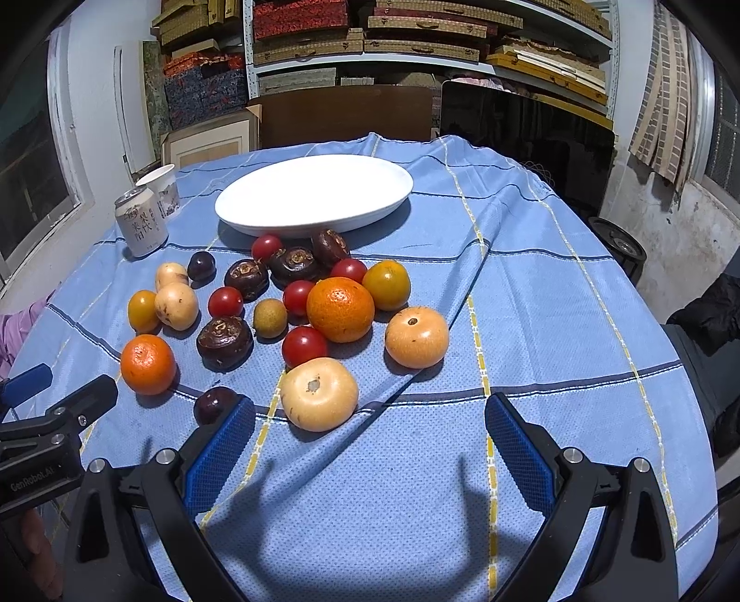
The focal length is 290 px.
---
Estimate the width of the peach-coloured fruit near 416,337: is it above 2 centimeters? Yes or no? yes
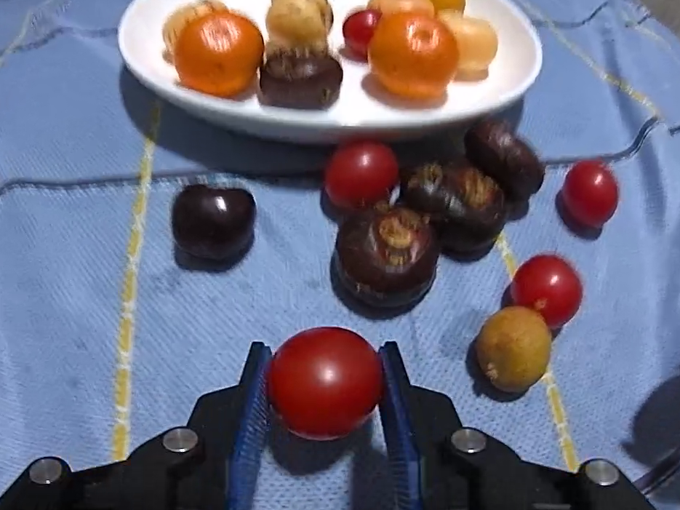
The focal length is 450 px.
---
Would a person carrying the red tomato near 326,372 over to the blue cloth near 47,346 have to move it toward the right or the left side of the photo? left
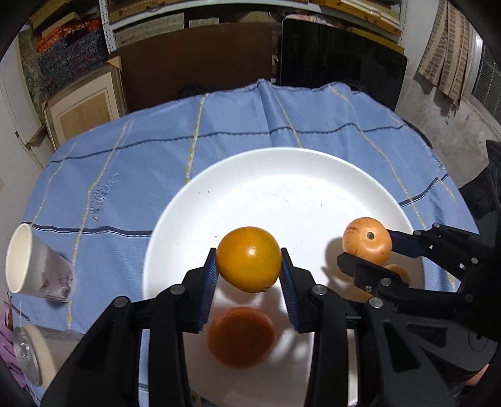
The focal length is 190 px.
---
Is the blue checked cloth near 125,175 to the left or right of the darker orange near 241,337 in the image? left
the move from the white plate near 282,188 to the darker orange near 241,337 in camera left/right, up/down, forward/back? left: 4.1 centimeters; down: 9.8 centimeters; back: 10.9 centimeters
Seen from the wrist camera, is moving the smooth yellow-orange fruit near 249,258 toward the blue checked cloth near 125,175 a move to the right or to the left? left
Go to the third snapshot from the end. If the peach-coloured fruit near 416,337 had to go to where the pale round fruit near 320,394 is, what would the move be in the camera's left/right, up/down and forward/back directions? left: 5.4 centimeters; down: 2.8 centimeters; back: 2.8 centimeters
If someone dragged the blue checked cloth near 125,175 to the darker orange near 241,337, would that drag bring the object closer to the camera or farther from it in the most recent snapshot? closer
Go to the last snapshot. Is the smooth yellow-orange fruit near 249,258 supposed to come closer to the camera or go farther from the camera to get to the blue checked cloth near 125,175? farther
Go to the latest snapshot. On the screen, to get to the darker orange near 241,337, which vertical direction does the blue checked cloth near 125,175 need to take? down
